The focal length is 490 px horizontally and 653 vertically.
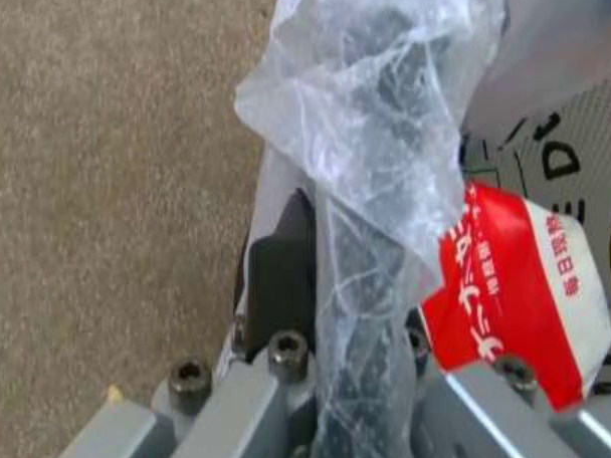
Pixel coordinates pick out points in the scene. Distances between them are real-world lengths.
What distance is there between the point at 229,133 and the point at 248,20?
3.32 inches

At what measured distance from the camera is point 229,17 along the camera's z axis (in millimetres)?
418

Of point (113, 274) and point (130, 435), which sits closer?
point (130, 435)

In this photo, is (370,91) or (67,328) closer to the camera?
(370,91)

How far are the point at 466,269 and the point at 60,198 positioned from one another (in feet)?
0.887

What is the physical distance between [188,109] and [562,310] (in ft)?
0.915

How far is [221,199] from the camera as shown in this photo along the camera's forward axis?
1.242 ft

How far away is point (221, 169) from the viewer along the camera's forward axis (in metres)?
0.384

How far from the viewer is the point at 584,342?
233 millimetres

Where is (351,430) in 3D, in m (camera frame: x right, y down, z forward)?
(0.009, 0.030, 0.097)

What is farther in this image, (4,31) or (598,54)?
(4,31)

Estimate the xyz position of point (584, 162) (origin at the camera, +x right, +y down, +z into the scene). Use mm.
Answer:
(132, -24, 242)

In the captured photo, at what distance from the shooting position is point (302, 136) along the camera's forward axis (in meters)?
0.112

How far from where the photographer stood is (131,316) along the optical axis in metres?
0.336

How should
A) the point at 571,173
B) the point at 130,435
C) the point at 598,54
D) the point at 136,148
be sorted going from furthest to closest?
the point at 136,148, the point at 571,173, the point at 598,54, the point at 130,435

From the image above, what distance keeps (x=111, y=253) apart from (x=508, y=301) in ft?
0.840

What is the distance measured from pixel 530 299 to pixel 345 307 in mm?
165

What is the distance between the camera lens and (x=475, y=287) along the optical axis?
0.233 meters

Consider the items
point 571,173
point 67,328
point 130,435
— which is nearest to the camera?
point 130,435

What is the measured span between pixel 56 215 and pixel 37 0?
13.2 centimetres

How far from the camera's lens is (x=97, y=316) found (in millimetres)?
328

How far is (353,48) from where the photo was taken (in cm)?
11.1

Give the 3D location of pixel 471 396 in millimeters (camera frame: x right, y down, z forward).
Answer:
(29, 22, 88)
